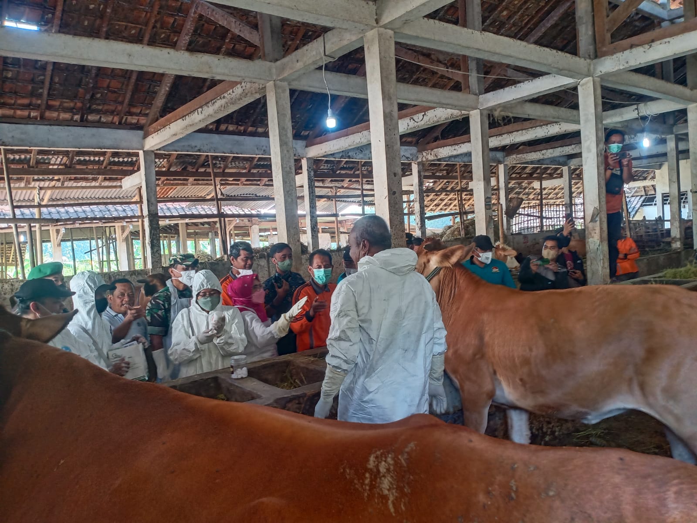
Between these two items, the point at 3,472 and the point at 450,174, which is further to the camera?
the point at 450,174

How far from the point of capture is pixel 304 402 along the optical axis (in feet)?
10.9

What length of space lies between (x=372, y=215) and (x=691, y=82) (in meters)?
11.3

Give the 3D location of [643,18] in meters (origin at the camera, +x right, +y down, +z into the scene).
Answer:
(6.80, -5.59, 11.39)

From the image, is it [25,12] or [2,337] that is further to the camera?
[25,12]

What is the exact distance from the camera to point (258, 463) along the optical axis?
132cm

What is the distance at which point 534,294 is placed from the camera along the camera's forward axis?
3830mm

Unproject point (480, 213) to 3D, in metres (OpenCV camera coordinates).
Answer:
(2.43, -0.89, 9.11)

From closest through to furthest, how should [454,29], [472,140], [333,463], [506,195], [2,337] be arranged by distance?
[333,463]
[2,337]
[454,29]
[472,140]
[506,195]

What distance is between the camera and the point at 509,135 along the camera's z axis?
12945 mm

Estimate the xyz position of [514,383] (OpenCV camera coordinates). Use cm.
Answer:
(122, 89, 362)

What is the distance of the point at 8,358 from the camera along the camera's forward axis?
6.16 ft

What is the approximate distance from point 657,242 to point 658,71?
20.5ft

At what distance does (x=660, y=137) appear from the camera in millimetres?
14711

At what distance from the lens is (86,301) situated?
4.09 m

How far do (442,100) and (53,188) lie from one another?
991cm

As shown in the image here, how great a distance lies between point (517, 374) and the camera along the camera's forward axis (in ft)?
11.8

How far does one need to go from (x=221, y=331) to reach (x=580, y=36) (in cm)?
757

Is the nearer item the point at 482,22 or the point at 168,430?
the point at 168,430

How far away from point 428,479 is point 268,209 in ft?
65.2

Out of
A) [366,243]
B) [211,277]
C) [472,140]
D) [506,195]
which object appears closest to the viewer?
[366,243]

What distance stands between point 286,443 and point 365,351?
1480 millimetres

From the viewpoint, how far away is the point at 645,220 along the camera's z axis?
699 inches
